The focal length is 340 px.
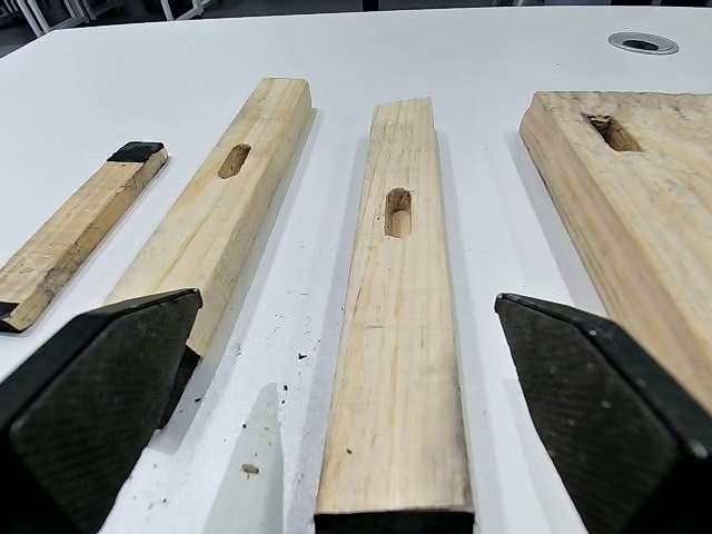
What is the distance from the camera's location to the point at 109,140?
24.5 cm

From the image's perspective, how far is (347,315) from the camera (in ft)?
0.37

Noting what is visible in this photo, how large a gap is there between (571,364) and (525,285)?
0.277 ft

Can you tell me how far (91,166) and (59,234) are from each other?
9.2cm

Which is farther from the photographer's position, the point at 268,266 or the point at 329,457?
the point at 268,266

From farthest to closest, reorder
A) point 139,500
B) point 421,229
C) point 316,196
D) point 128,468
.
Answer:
point 316,196
point 421,229
point 139,500
point 128,468

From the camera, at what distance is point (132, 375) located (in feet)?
0.23

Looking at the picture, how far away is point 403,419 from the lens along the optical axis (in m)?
0.09

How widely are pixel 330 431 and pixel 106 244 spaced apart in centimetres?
15.7

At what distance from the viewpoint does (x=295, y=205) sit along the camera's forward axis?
0.610ft

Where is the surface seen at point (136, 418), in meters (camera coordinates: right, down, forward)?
(-0.045, 0.027, 0.069)

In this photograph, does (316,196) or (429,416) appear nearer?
(429,416)

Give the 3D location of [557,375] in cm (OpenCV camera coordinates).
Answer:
(4.2, 1.9, 7.0)

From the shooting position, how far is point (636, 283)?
0.12 metres

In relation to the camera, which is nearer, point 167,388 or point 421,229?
point 167,388

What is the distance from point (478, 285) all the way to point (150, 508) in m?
0.14

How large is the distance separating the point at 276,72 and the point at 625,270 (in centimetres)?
31.1

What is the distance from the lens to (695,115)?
0.567ft

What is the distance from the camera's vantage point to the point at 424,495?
0.251ft

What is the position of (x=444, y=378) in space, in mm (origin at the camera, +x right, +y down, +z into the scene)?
(25, 27, 95)

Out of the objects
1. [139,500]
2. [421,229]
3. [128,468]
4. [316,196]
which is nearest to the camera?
[128,468]

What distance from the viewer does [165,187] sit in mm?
202

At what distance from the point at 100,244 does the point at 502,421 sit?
0.20m
